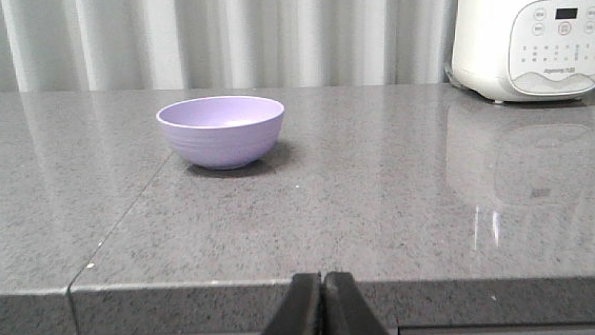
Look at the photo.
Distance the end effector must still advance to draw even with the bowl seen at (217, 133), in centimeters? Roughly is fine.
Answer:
approximately 38 cm
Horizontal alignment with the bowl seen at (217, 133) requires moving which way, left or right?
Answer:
left
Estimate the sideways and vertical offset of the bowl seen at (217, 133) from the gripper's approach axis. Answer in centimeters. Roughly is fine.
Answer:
left 10 cm and down 7 cm
